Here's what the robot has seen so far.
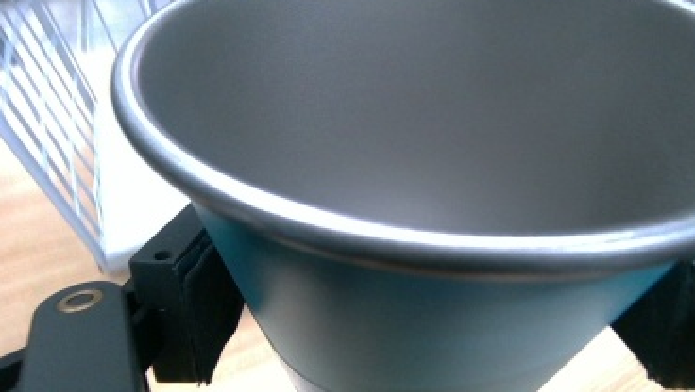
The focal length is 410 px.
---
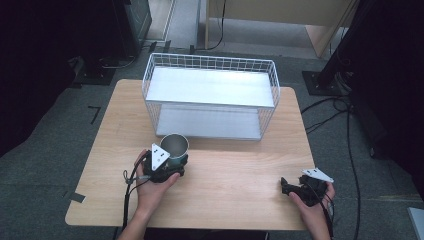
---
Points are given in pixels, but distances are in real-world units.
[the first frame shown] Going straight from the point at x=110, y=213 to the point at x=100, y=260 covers 3.0 cm.
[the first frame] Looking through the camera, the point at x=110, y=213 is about 21.6 cm away.
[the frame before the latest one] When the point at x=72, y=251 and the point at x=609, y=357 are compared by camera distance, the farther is the point at x=72, y=251.
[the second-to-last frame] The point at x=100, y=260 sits 19.6 cm from the camera.
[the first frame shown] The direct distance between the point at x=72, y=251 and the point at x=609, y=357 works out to 25.5 cm.
